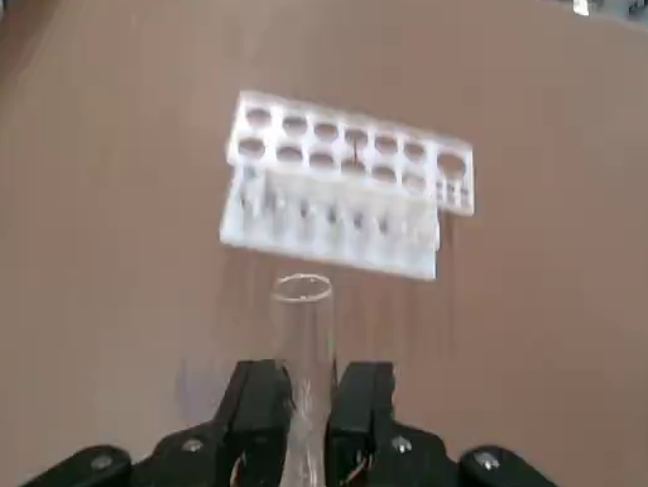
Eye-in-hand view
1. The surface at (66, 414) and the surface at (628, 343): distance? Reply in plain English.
The distance separating the surface at (66, 414) and the surface at (628, 343) is roughly 545 mm.
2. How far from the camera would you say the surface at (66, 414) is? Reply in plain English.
The distance between the lens and the surface at (66, 414) is 388 mm.
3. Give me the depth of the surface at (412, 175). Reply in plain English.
The z-distance from the camera to the surface at (412, 175) is 435 mm.
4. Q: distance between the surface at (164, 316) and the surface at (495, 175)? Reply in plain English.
The direct distance between the surface at (164, 316) and the surface at (495, 175) works out to 406 mm.
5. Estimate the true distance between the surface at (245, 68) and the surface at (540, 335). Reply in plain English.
distance from the surface at (245, 68) to the surface at (540, 335) is roughly 447 mm
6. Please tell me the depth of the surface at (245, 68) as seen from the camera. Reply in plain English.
Measured from the camera, the surface at (245, 68) is 581 mm away.
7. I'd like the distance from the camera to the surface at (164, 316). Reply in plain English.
From the lens, the surface at (164, 316) is about 435 mm away.
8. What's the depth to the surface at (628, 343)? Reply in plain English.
Measured from the camera, the surface at (628, 343) is 514 mm away.
